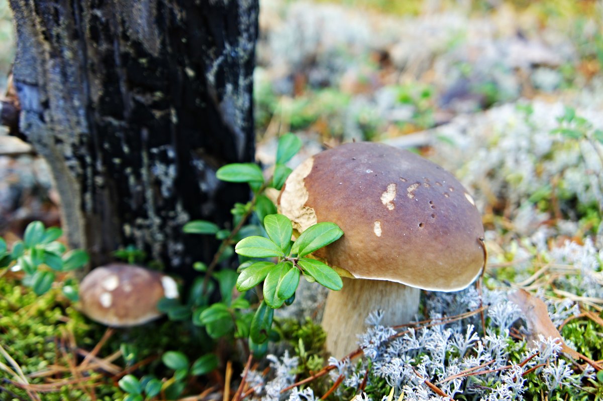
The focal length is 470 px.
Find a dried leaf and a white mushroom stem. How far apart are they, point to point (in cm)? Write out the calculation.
Dried leaf: at (542, 322), depth ≈ 21.8 cm
White mushroom stem: at (359, 307), depth ≈ 22.4 cm
Difference across the image ≈ 8.4 cm
Depth difference = 22.4 − 21.8 = 0.6 cm
Distance = √(difference across the image² + depth difference²) = √(8.4² + 0.6²) = 8.4 cm
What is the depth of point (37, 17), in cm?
22.2
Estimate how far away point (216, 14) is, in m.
0.23
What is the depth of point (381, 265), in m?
0.18
